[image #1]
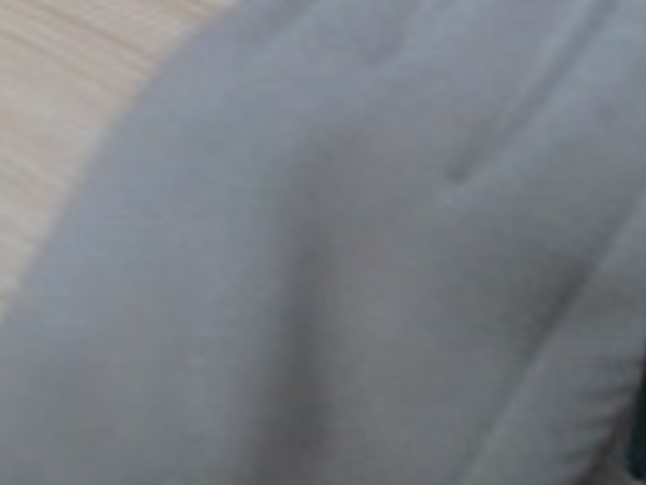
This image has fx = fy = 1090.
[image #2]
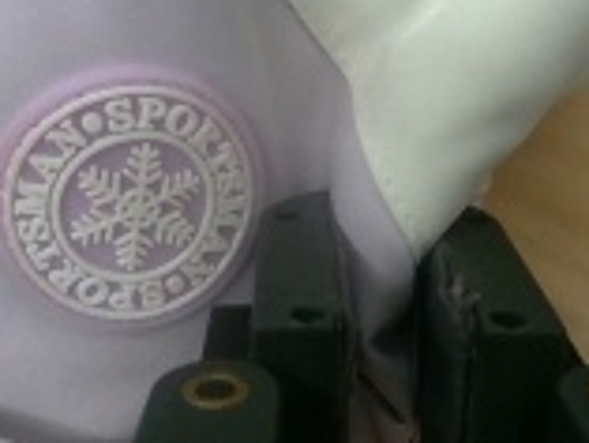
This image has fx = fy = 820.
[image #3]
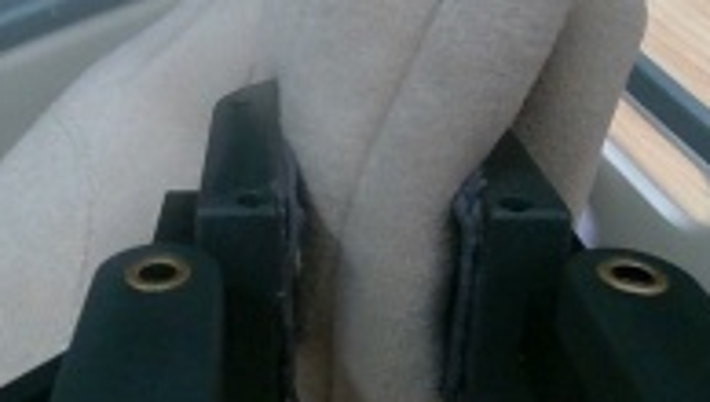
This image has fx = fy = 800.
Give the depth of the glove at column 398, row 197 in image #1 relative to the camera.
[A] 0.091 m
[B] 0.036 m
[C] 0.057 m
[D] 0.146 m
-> [D]
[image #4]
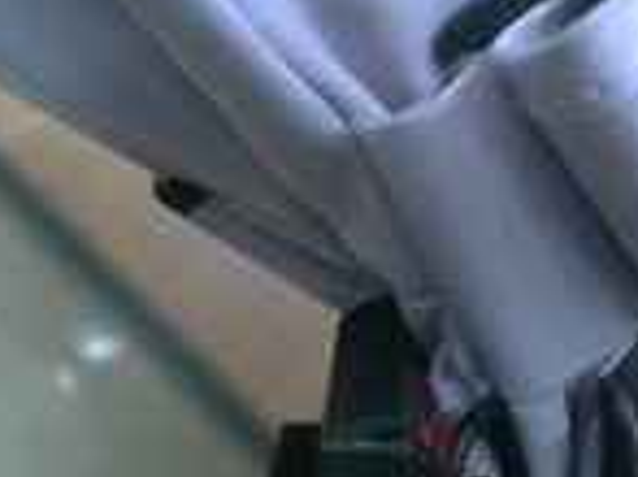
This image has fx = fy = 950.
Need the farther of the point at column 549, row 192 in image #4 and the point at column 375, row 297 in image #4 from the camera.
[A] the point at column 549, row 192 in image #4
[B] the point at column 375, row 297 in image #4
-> [B]
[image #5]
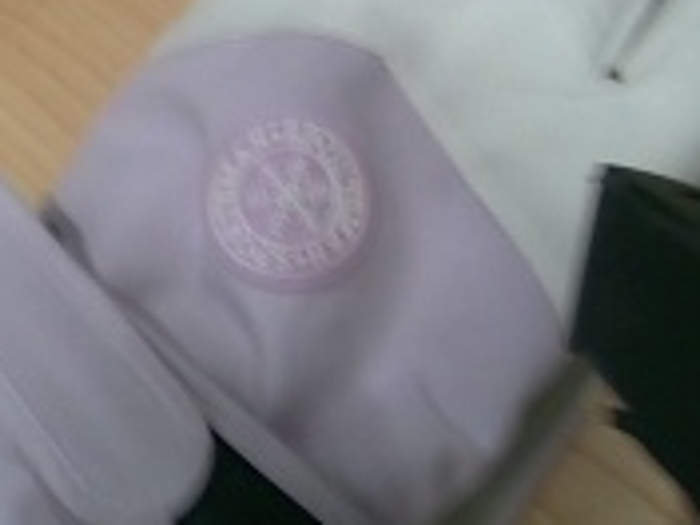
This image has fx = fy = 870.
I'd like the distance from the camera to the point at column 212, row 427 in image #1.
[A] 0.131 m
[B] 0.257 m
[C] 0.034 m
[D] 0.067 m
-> [A]
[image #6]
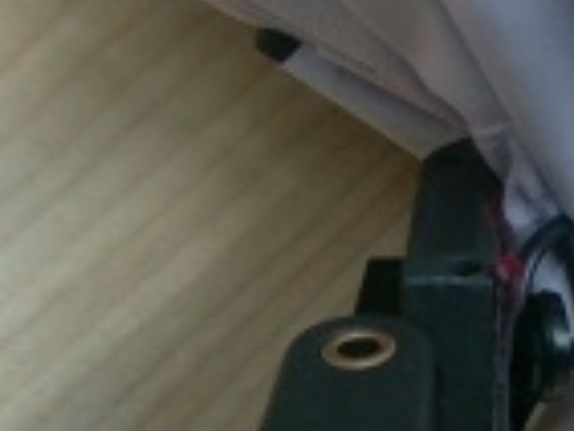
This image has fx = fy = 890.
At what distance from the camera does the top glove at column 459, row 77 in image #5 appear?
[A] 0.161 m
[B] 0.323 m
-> [A]
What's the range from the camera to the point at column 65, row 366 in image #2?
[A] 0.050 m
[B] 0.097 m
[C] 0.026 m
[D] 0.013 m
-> [B]
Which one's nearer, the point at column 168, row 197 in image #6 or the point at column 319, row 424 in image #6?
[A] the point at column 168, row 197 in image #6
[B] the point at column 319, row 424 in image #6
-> [B]
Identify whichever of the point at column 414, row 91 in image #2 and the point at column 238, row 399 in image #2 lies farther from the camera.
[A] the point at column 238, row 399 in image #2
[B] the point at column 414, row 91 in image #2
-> [B]
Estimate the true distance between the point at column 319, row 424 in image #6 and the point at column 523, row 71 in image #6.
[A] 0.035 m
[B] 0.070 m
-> [A]
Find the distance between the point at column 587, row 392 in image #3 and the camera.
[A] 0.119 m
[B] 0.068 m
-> [B]
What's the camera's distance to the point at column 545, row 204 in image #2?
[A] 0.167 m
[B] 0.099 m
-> [A]
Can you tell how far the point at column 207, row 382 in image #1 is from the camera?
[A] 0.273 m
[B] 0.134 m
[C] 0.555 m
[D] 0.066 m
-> [B]
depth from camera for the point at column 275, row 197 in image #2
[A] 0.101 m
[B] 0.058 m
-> [A]
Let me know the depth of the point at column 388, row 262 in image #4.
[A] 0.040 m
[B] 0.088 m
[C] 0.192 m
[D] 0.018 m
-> [B]
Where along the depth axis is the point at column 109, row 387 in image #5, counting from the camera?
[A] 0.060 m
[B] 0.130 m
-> [B]
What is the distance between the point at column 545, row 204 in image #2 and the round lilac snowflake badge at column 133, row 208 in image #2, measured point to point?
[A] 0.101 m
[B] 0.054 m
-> [A]
